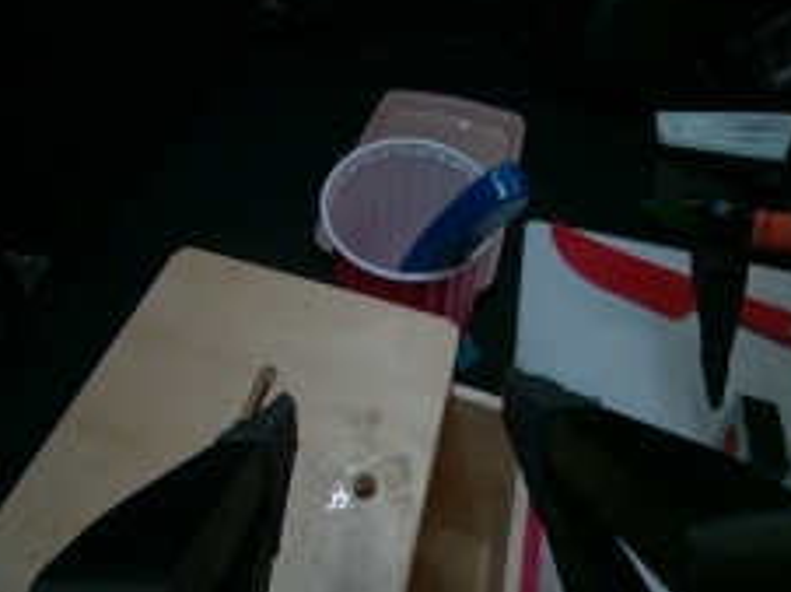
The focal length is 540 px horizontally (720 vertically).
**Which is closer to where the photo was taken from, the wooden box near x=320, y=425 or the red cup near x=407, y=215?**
The wooden box

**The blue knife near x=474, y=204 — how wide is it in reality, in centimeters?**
1.9 cm

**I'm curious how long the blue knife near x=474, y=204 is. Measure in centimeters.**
5.7 cm

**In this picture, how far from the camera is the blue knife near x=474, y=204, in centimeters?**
21.1 cm

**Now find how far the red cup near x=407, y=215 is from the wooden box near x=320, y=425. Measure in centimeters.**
14.5 cm

